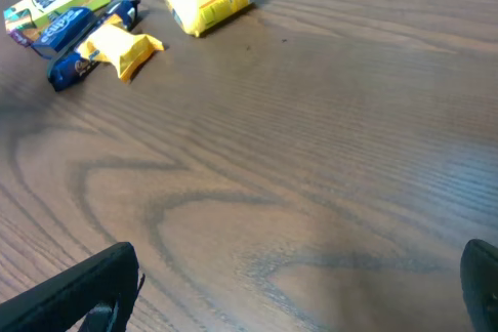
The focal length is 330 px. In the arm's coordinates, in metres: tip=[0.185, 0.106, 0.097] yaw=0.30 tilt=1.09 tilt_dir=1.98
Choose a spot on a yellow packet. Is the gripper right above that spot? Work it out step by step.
Yellow packet: at (114, 46)
Going straight down, the gripper lands at: (337, 330)
Gap right in the image: about -0.207 m
Gap up in the image: about 0.259 m
Image right, in the arm's axes = (cos(yaw), sin(yaw)) = (cos(0.30), sin(0.30)) = (0.955, 0.296)
Image up, in the arm's axes = (-sin(yaw), cos(yaw)) = (-0.296, 0.955)
Move = gap right * image right + gap up * image up = -0.207 * (0.955, 0.296) + 0.259 * (-0.296, 0.955) = (-0.274, 0.186) m
Target = tip + move = (0.185, 0.106) + (-0.274, 0.186) = (-0.089, 0.292) m
Length of the move = sqrt((-0.274)^2 + 0.186^2) = 0.331 m
Lined up (within 0.02 m)? 0.331 >= 0.02, so no
